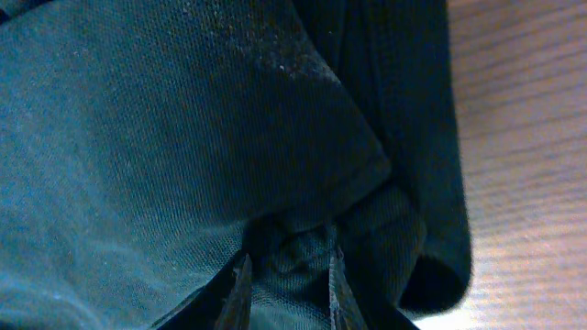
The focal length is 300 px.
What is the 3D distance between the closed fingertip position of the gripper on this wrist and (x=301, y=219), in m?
0.019

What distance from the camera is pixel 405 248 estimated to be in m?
0.090

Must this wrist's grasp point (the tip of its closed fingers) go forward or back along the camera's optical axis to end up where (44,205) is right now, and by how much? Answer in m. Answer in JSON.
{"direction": "forward", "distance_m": 0.020}

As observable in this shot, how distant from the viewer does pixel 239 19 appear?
7.2cm

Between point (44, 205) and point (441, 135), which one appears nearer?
point (441, 135)

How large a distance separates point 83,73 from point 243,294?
0.076 meters

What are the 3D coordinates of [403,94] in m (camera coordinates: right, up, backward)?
(0.031, 0.019, -0.082)

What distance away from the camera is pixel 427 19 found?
0.075 meters

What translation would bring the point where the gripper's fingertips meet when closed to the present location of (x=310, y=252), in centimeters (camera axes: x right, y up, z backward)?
(0.6, 0.7, 0.2)

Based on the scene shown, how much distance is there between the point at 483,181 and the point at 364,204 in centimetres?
3.6

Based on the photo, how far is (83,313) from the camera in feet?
0.474

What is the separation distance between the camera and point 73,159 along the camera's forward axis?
0.315 feet

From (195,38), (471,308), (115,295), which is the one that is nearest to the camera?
(195,38)

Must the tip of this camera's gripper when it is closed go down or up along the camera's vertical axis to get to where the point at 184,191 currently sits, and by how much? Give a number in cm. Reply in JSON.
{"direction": "up", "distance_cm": 2.7}

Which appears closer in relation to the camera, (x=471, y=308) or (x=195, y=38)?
(x=195, y=38)

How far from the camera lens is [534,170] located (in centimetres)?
8.5

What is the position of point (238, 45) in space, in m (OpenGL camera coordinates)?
(-0.013, 0.029, -0.074)

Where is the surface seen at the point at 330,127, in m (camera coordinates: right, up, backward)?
(0.011, 0.010, -0.082)

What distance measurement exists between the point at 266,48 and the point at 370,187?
0.161ft

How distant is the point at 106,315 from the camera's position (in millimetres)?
135

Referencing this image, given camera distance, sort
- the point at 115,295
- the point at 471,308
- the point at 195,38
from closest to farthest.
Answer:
the point at 195,38 → the point at 471,308 → the point at 115,295

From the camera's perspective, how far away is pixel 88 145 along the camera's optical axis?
0.091 m

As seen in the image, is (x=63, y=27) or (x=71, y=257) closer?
(x=63, y=27)

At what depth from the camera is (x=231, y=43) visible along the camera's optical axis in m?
0.073

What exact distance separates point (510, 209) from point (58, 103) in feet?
0.463

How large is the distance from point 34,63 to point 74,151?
0.027 metres

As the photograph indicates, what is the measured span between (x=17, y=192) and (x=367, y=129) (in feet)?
0.439
